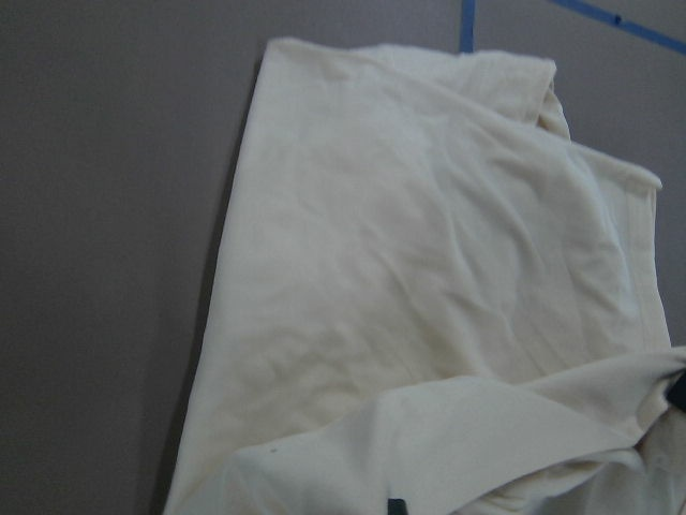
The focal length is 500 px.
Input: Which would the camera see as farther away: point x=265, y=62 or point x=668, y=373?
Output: point x=265, y=62
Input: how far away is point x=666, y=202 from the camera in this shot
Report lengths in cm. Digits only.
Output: 36.1
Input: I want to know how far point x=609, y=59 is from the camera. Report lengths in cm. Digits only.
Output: 36.0
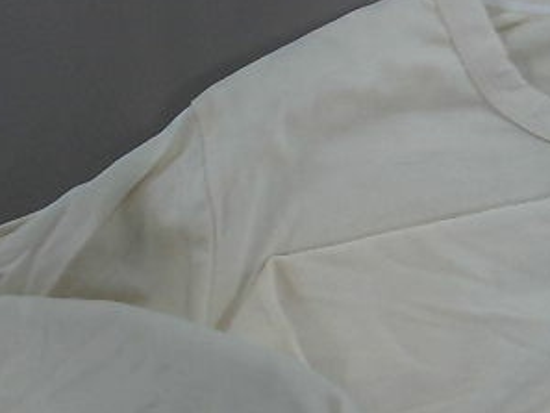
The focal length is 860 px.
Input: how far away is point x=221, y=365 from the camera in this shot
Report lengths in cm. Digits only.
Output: 24.6
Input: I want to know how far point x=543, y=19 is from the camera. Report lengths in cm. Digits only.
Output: 36.8
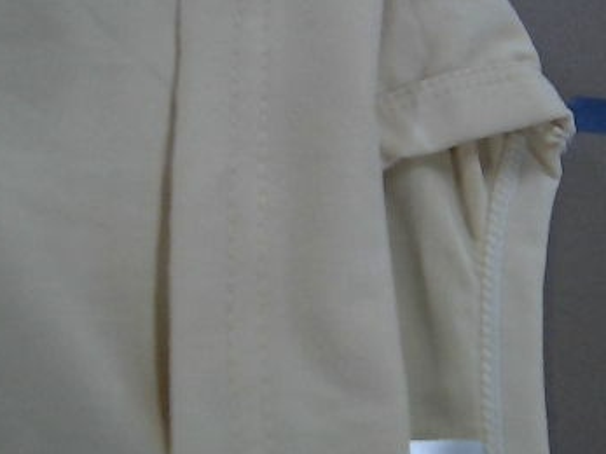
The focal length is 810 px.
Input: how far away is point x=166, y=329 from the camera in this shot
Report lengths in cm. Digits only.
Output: 16.3
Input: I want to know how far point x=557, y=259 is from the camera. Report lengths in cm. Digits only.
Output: 19.1
